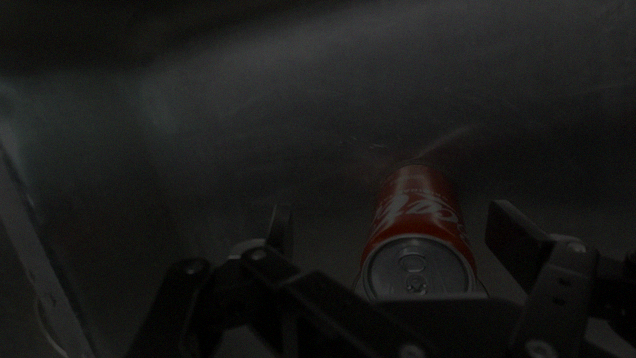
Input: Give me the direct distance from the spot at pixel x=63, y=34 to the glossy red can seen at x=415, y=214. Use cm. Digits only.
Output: 22.4
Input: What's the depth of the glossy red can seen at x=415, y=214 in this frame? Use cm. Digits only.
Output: 18.7
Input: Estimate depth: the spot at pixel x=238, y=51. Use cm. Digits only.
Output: 26.5
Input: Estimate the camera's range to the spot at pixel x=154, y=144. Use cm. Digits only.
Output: 28.4
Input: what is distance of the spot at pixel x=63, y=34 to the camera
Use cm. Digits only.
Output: 21.0
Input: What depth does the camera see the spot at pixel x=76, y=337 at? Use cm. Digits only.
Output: 21.7
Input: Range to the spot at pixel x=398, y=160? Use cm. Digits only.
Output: 26.5
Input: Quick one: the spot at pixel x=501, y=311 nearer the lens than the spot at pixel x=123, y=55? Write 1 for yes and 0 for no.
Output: 1
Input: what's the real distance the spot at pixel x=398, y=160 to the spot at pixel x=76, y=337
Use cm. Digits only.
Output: 23.5
